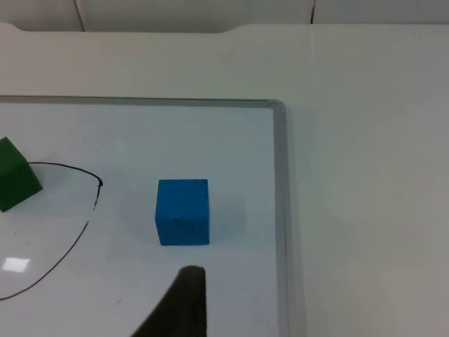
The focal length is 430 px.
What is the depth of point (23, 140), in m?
0.543
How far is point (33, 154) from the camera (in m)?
0.527
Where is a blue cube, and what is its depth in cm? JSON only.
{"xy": [182, 211], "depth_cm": 39.4}
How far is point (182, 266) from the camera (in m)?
0.418
